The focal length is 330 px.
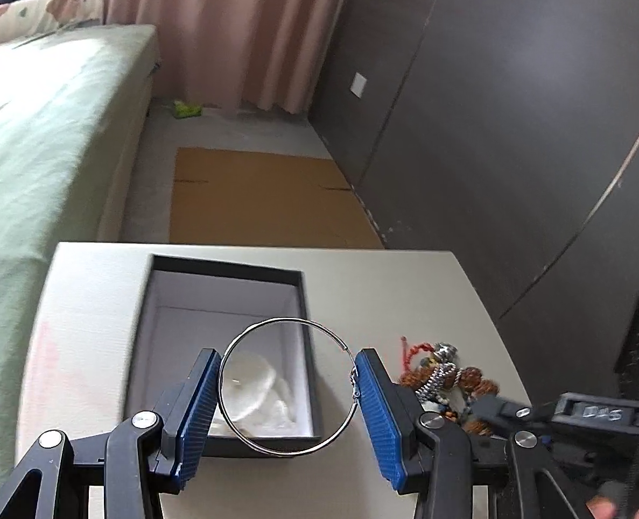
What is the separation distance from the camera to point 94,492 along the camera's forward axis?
0.13m

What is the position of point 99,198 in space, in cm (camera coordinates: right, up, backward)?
(-36.1, 10.6, -45.6)

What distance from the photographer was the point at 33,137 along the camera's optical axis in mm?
335

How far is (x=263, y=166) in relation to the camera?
1251 millimetres

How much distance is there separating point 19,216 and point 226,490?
1.094 feet

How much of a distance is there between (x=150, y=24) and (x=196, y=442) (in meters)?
1.57

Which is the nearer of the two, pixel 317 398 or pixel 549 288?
pixel 317 398

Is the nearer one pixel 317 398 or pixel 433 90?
pixel 317 398

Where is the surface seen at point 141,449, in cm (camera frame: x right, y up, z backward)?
(-4.1, -4.5, -6.1)

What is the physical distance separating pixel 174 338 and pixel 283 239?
78.8cm

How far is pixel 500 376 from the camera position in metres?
0.29

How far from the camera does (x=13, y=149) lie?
30.6 cm

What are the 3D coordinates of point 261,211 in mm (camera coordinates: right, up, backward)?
(-185, 158, -1060)

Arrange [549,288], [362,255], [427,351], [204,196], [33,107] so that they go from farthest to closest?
[204,196]
[549,288]
[33,107]
[362,255]
[427,351]

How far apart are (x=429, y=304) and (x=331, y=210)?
2.861 ft

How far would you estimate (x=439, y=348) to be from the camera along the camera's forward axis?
28.5cm

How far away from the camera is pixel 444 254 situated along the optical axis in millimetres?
398

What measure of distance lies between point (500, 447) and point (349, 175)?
1319 millimetres

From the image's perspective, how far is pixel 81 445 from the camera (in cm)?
6.1

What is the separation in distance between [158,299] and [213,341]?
2.08 inches

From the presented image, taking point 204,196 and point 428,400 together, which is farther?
point 204,196

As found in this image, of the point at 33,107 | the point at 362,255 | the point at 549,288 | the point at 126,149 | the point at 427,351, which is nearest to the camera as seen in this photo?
the point at 427,351

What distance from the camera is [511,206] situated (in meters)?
0.66
